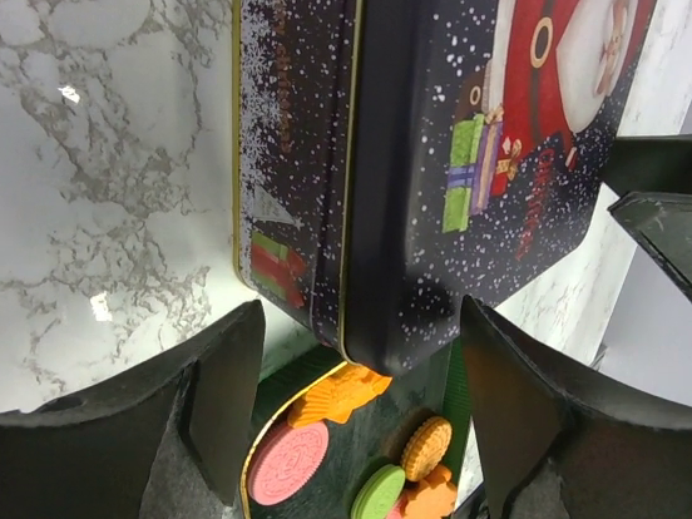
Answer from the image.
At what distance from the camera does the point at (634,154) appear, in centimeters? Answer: 25.3 cm
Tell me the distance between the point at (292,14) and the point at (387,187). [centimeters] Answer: 4.9 cm
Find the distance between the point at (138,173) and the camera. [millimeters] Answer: 138 mm
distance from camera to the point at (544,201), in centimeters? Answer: 17.7 cm
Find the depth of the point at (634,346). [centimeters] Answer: 76.8 cm
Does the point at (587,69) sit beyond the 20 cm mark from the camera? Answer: no
